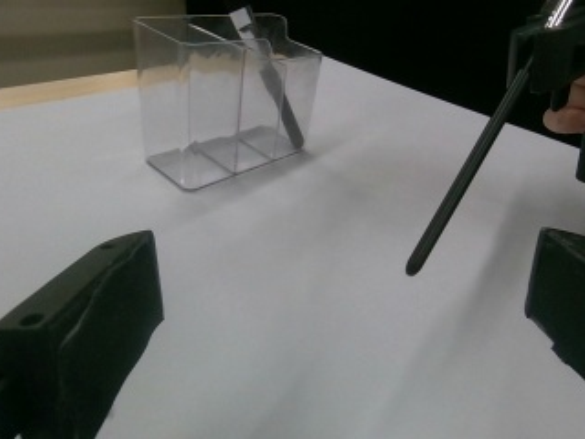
Going by depth from the camera, is the spot at (245, 187) the nearer one relative to the spot at (74, 101)?
Yes.
Can you tell me which is farther away, the spot at (549, 158) or the spot at (313, 247)?
The spot at (549, 158).
Between the spot at (313, 247) and the spot at (404, 94), how far is it?
Approx. 364 mm.
Which of these is closer to the viewer: the spot at (560, 211) or the spot at (404, 94)?
The spot at (560, 211).
Please tell me the depth of the spot at (322, 202) as seen from the camera.
Approx. 295 mm.
How much distance lies between the spot at (245, 187) and the spot at (322, 202), point to point?
Approx. 58 mm.
